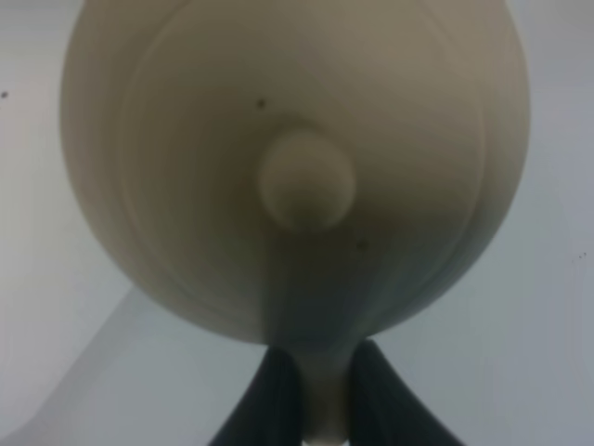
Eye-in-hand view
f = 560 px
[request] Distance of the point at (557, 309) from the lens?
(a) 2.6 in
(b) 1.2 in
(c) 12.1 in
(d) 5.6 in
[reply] (c)
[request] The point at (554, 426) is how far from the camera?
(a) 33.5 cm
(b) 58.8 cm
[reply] (a)
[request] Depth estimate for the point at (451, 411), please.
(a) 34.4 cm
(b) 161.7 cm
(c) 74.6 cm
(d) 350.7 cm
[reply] (a)
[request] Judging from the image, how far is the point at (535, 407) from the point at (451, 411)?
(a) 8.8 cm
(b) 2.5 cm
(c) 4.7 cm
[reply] (c)
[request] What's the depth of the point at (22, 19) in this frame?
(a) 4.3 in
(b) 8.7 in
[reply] (b)
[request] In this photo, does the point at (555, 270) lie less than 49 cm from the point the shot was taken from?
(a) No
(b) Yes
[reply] (b)
